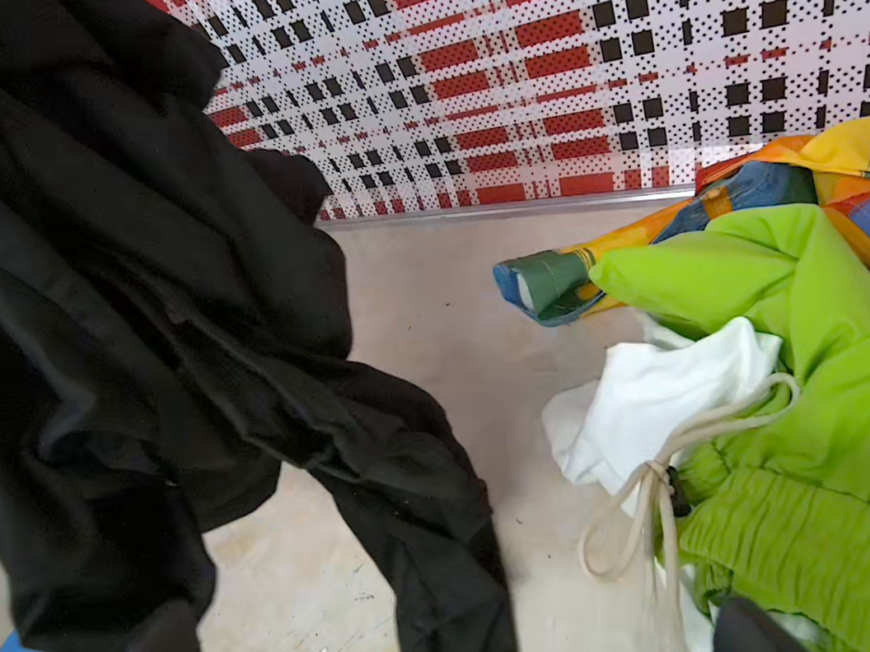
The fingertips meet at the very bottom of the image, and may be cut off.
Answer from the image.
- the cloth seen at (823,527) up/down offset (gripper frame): 7.6cm down
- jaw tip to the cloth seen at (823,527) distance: 18.7cm
